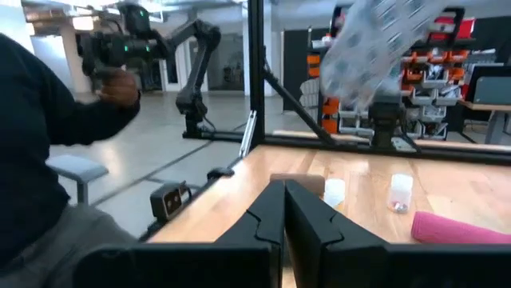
(1) How far forward must the end effector still travel before its fingertips draw level with the small white bottle at (402, 182)? A rough figure will do.
Solution: Looks like 29 cm.
(2) right shift needed to reach the small white bottle at (402, 182)?
Solution: yes
